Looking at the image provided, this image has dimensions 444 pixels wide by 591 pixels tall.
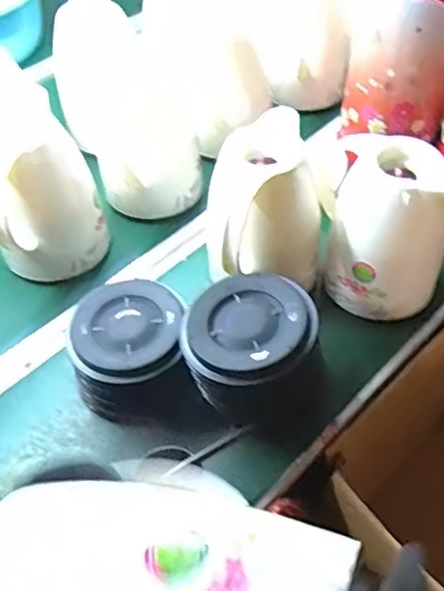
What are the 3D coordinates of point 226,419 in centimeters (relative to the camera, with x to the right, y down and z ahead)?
(0.5, 14.3, 68.2)

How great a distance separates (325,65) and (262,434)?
67.1cm

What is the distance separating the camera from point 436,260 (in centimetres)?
76.4

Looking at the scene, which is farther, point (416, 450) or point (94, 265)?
point (416, 450)

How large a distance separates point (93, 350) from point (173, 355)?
8.9cm

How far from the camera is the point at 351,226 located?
0.724 m

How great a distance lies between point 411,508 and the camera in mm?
1095

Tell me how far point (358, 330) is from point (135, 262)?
13.21 inches

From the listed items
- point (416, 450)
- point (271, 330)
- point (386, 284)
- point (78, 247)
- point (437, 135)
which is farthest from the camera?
point (416, 450)

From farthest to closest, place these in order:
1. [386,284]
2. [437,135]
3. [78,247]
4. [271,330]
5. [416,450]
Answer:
1. [416,450]
2. [437,135]
3. [78,247]
4. [386,284]
5. [271,330]

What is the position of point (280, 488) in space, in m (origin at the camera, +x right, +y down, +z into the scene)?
(0.066, 0.219, 0.665)

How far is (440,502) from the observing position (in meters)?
1.094

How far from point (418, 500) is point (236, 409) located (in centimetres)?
60.6

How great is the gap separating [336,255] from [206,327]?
0.219 metres

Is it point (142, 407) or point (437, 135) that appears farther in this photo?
point (437, 135)

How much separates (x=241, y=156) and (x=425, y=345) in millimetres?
339

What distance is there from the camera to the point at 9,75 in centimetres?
87.9

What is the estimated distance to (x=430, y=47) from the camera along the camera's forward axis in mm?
854

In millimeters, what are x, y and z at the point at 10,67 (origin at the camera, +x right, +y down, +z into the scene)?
(-289, -309, 879)

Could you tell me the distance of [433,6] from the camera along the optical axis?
0.806m

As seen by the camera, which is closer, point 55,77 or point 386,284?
point 386,284

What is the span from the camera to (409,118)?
2.974 feet

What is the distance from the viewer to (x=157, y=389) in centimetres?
76.1
